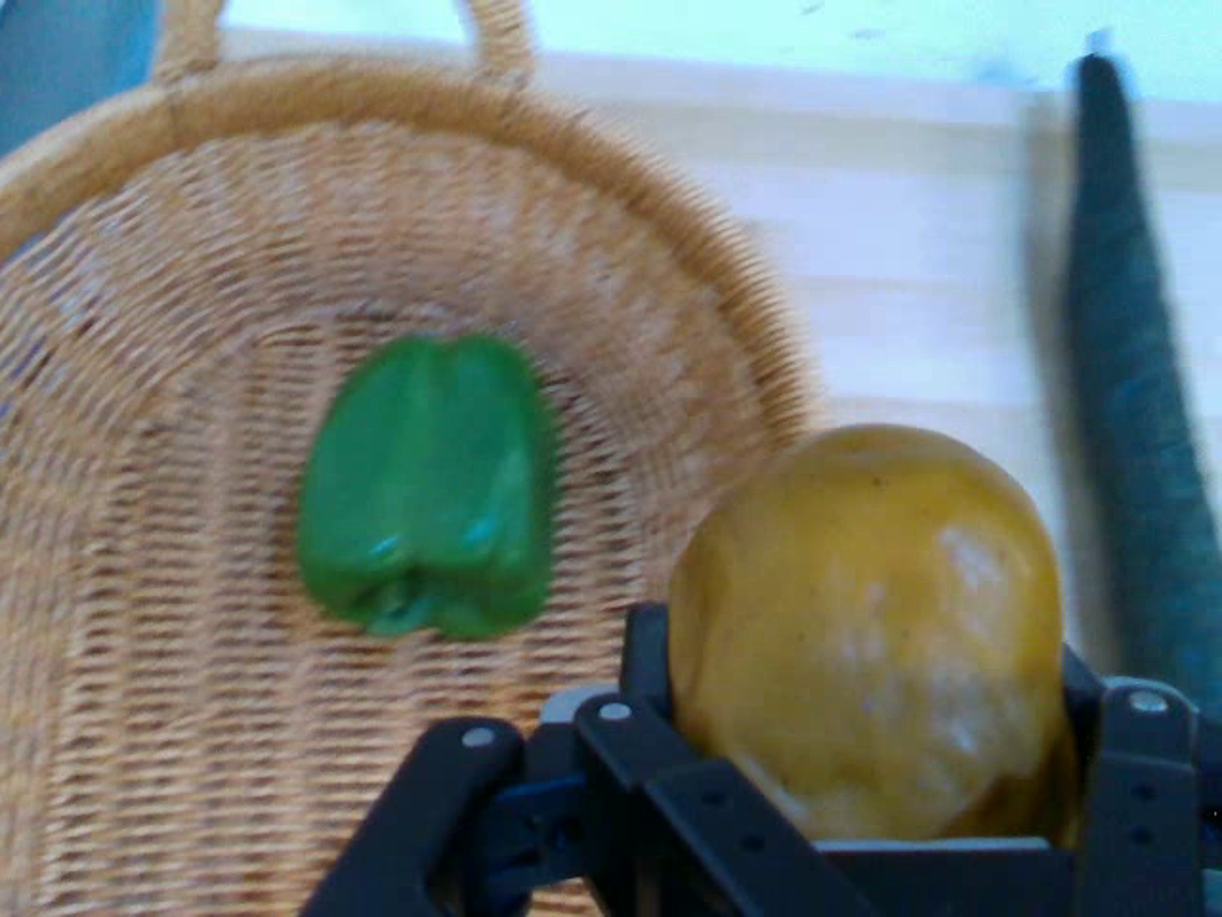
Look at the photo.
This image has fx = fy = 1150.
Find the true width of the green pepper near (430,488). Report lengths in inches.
Around 2.8 inches

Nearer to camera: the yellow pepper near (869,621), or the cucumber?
The yellow pepper

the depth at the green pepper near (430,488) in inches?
Around 12.0 inches

